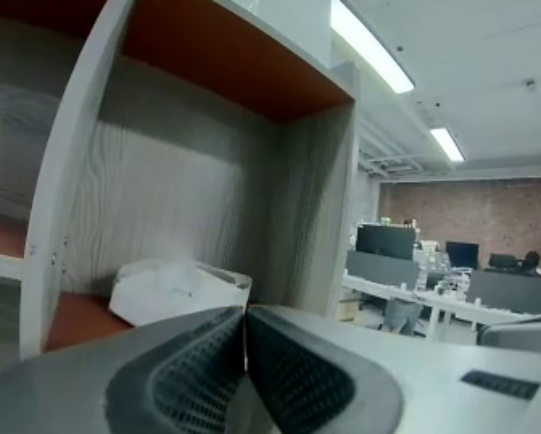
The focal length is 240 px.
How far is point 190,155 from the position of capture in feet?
0.88

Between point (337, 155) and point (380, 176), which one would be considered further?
point (380, 176)

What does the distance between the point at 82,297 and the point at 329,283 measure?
25.3 cm

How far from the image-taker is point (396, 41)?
172.5 centimetres

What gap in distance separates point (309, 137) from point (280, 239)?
0.14m

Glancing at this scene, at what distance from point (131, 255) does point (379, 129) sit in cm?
382.1

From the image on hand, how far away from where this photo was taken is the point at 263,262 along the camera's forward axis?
338 millimetres

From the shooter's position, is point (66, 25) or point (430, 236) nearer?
point (66, 25)

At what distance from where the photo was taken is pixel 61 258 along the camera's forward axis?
0.544 feet

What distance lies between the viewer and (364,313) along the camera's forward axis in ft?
11.08

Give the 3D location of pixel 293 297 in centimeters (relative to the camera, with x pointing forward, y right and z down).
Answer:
(28.6, 2.8, 9.6)

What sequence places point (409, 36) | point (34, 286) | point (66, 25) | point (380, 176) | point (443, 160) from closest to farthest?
point (34, 286)
point (66, 25)
point (409, 36)
point (443, 160)
point (380, 176)

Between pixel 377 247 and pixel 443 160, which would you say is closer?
pixel 377 247

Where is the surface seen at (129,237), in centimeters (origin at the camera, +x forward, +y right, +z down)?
(23.2, -14.8, 2.5)

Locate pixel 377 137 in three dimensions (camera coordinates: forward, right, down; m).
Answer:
(3.538, 1.686, -1.193)

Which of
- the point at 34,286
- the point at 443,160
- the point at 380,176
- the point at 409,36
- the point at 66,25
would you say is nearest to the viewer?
the point at 34,286

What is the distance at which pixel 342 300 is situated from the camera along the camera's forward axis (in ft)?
8.31

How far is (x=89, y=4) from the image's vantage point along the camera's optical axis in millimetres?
124

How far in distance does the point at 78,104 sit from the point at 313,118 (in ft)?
0.87

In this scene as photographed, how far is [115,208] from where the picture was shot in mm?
220

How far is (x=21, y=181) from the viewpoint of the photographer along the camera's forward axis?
0.517 feet

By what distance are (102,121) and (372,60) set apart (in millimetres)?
1939

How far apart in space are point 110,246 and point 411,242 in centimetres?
226.2
